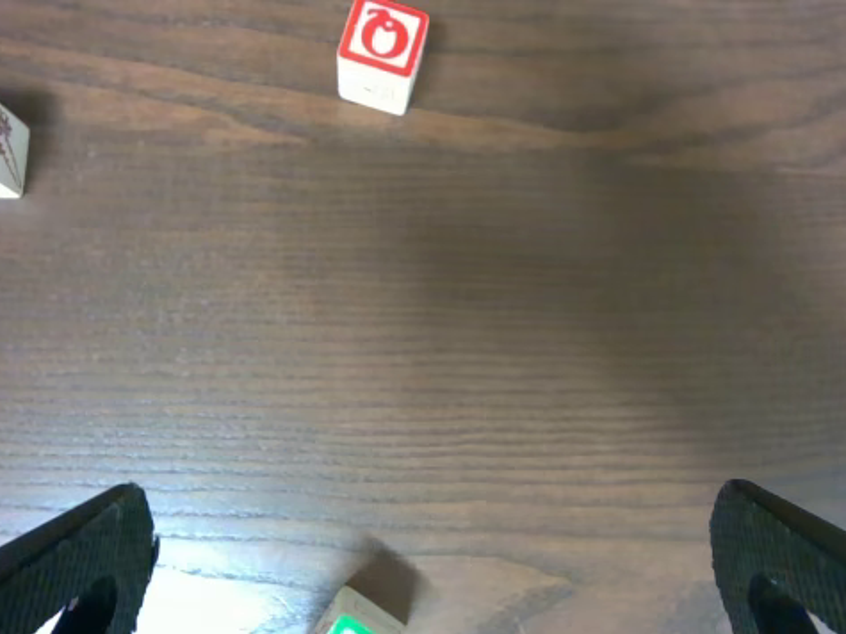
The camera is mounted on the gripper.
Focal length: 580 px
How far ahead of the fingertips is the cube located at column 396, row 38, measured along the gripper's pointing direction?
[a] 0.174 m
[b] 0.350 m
[a]
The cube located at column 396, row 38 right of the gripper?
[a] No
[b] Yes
[a]
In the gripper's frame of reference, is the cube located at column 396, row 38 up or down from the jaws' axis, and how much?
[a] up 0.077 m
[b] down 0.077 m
[a]
